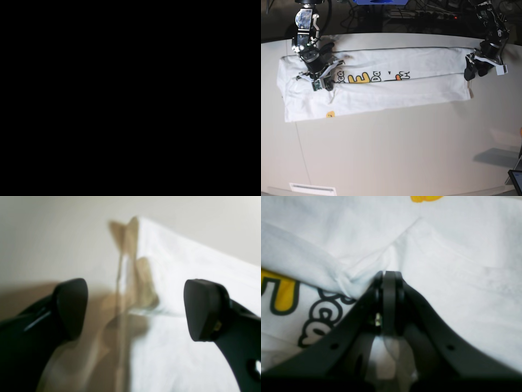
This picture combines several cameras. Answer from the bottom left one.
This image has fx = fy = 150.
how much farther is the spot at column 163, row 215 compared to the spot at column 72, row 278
About 2.8 inches.

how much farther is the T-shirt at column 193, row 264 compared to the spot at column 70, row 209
About 1.8 inches.

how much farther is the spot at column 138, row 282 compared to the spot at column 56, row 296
About 3.3 inches.

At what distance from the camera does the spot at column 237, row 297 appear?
About 8.4 inches.

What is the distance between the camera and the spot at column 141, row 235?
About 6.9 inches.

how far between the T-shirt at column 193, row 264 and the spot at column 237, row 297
About 3.6 inches.

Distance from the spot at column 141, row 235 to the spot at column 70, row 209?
About 3.1 inches.

